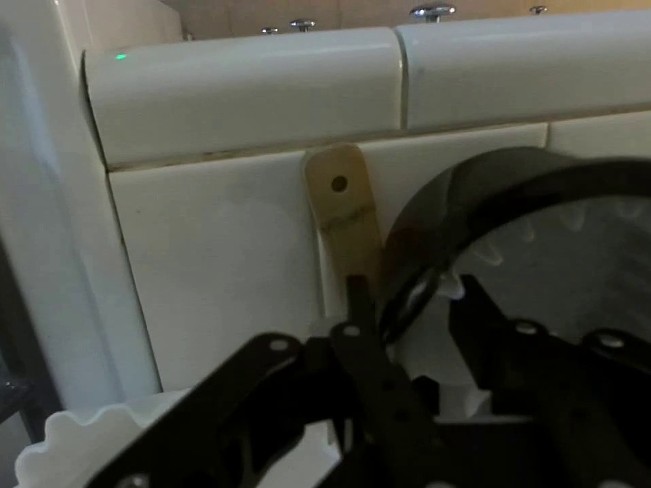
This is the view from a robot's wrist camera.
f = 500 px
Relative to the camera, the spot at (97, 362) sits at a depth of 0.229 m.
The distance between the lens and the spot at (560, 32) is 0.215 m.
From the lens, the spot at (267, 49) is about 0.195 m away.
